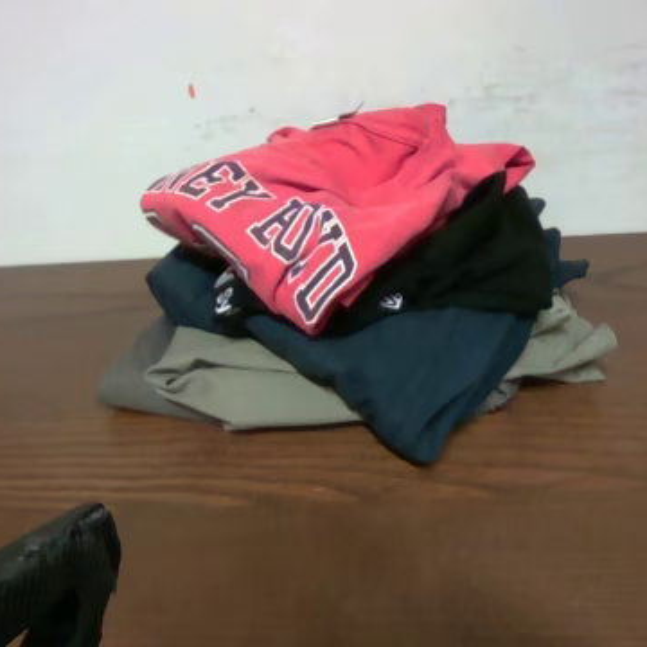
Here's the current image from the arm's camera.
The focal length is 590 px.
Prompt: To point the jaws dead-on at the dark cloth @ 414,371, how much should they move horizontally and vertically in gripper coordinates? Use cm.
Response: 1.0 cm to the right, 9.6 cm down

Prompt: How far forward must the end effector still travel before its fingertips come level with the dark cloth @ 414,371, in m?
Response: 0.213 m

